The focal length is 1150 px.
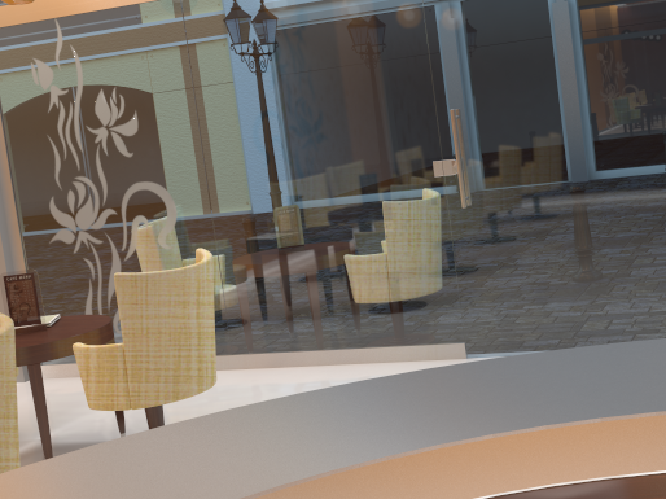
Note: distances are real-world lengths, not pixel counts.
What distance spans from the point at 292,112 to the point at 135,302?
2.31 meters

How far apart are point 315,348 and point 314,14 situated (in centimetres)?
215

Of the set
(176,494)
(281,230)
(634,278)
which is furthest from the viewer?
(281,230)

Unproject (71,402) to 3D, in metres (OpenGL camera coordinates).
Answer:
(-1.67, -0.98, -7.53)

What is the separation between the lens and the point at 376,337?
739 centimetres

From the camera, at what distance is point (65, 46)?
26.0ft

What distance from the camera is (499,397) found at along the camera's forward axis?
6.63 ft

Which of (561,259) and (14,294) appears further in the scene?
(561,259)

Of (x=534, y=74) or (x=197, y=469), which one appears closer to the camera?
(x=197, y=469)

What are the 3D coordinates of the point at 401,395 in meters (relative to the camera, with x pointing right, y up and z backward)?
(0.13, -0.27, -2.13)

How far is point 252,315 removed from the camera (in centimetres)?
770

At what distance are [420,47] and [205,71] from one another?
1.49 meters

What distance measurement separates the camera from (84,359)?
5.62 m

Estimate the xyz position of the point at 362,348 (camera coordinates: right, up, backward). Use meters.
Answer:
(0.19, -0.63, -7.44)

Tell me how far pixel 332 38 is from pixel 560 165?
164 centimetres

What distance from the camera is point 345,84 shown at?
7188 millimetres

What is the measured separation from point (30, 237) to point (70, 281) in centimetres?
44

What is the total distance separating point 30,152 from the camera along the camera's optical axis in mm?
8165

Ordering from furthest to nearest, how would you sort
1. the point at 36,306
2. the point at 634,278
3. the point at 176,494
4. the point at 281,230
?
the point at 281,230 > the point at 634,278 > the point at 36,306 > the point at 176,494

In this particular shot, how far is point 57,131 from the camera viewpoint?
26.4 ft

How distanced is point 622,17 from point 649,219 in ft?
3.87

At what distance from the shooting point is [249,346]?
305 inches
